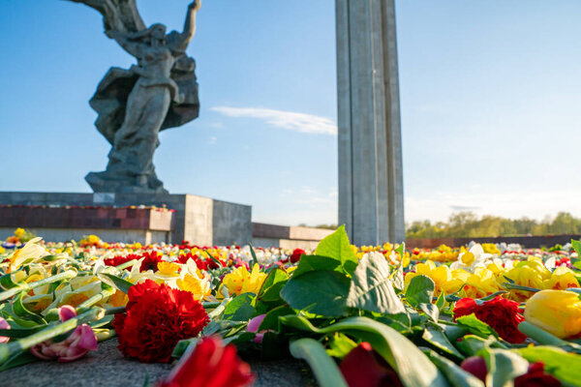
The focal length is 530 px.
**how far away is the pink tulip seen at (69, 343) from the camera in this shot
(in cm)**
approximately 43.7 cm

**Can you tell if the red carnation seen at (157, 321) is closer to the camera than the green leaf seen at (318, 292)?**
no

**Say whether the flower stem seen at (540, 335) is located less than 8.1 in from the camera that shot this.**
no

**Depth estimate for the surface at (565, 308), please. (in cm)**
approximately 43.6 cm

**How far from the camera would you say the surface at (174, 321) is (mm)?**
approximately 464 mm

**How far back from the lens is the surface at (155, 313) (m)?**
approximately 0.461 m

